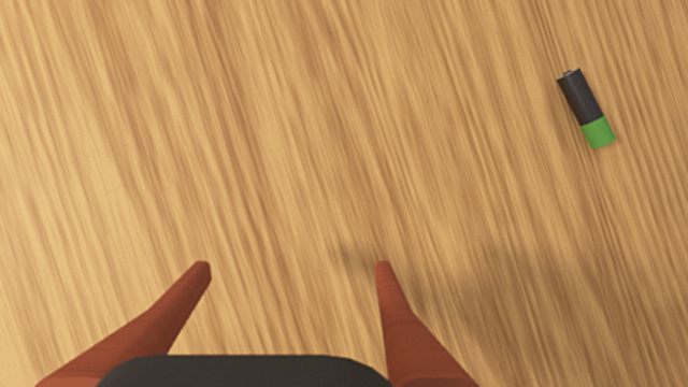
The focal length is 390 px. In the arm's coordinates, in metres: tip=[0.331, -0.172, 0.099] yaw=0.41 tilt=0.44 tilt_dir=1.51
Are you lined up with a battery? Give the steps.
Battery: pixel (586, 109)
Spot straight below the gripper: (284, 253)
Gap right in the picture ≈ 0.182 m
Gap up in the picture ≈ 0.085 m
Picture right, in the arm's axes = (cos(yaw), sin(yaw)) = (cos(0.41), sin(0.41)) = (0.917, 0.399)
Picture up, in the arm's axes = (-sin(yaw), cos(yaw)) = (-0.399, 0.917)
Move = gap right · picture right + gap up · picture up = 0.182 · (0.917, 0.399) + 0.085 · (-0.399, 0.917) = (0.133, 0.151) m
Goal = tip + move = (0.331, -0.172) + (0.133, 0.151) = (0.464, -0.021) m
Distance to move = √(0.133² + 0.151²) = 0.201 m
Lined up (within 0.02 m)? 0.201 ≥ 0.02, so no
